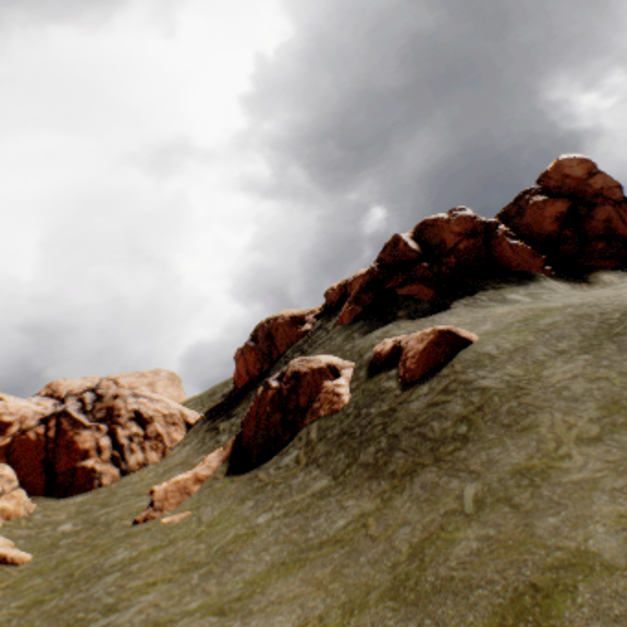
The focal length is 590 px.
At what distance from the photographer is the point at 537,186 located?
38420mm

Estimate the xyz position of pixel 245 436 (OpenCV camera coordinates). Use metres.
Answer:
(-2.91, 5.22, 27.94)

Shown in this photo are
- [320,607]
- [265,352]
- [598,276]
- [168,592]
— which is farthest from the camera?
[265,352]

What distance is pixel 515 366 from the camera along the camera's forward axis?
18.6 m

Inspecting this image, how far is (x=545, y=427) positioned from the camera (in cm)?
1523

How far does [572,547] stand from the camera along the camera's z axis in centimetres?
1092

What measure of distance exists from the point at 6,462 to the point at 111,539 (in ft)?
50.8

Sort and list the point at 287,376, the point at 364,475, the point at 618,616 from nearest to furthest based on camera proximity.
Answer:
the point at 618,616, the point at 364,475, the point at 287,376

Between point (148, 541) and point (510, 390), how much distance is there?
13065mm

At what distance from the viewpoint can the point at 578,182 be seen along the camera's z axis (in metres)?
36.2

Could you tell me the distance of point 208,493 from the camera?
2443 centimetres

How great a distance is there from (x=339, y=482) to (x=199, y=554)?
14.4 feet

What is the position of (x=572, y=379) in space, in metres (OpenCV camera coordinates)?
(7.39, 1.78, 16.86)

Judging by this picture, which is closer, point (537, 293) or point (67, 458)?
point (537, 293)

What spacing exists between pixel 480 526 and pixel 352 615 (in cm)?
300

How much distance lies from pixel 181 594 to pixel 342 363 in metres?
12.3

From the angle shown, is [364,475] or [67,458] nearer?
[364,475]

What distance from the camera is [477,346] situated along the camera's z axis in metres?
20.8

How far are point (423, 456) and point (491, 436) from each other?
1.97 m

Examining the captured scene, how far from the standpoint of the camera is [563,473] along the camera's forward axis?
43.6 ft

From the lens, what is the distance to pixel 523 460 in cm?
1440

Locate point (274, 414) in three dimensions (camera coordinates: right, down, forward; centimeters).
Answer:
(-150, 399, 2591)

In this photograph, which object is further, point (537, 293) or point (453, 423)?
point (537, 293)
